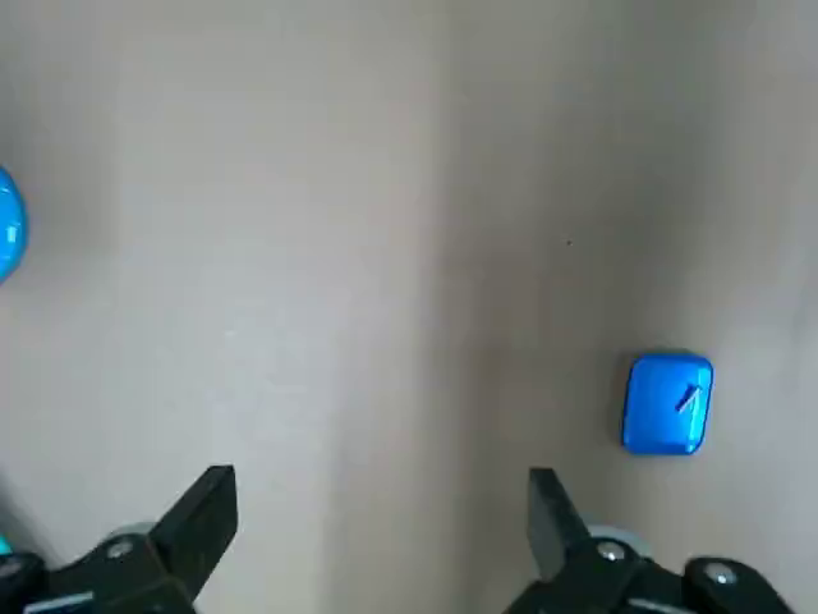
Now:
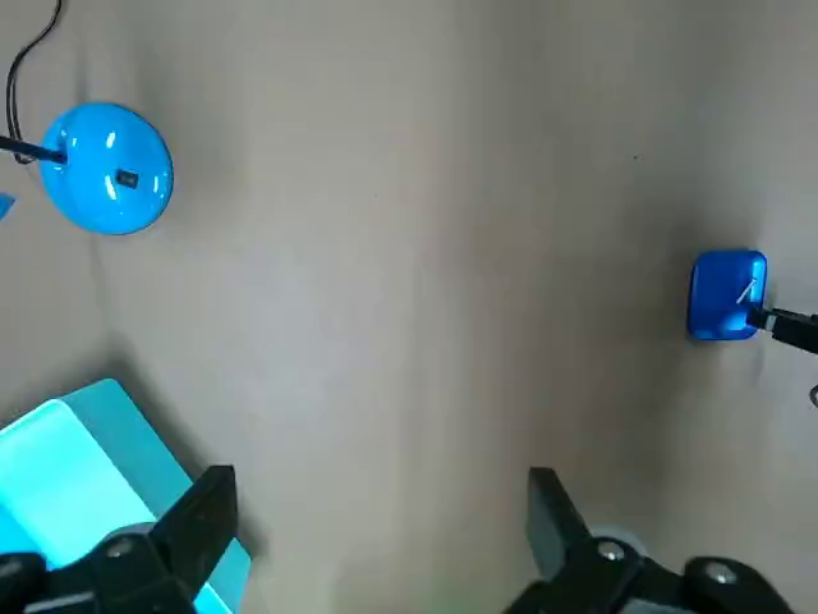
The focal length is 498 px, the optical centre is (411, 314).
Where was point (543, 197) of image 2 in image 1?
[464, 279]
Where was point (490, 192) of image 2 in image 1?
[401, 270]
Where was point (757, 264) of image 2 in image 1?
[703, 371]
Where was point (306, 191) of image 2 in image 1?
[186, 256]
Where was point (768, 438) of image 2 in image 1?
hidden
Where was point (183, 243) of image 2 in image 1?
[37, 308]
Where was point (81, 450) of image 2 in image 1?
out of view
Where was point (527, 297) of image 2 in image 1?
[441, 391]
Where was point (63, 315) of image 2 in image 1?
out of view
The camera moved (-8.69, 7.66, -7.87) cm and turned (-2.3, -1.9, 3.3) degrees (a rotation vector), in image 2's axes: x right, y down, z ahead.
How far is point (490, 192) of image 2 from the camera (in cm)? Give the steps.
Same point in image 1: (401, 270)
Lens distortion: small
Corrected for the turn = (401, 270) rotated by (2.3, 1.9, -3.3) degrees = (414, 250)
Disparity in x = 414 − 490 = -76 px
Pixels from centre = 414 − 411 = 3 px
Depth = (focal length × move right − pixels from centre × move ahead) / disparity = (498 × (-8.69) − 3 × (-7.87)) / (-76) = (-4327.62 − (-23.61)) / (-76) = -4304.01 / (-76) = 56.6 cm
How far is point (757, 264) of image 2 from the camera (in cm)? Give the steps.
Same point in image 1: (703, 371)
Lens distortion: small
Corrected for the turn = (703, 371) rotated by (2.3, 1.9, -3.3) degrees = (727, 334)
Disparity in y = 334 − 264 = 70 px
Pixels from centre = 334 − 314 = 20 px
Depth = (focal length × move down − pixels from centre × move ahead) / disparity = (498 × 7.66 − 20 × (-7.87)) / 70 = (3814.68 − (-157.4)) / 70 = 3972.08 / 70 = 56.7 cm
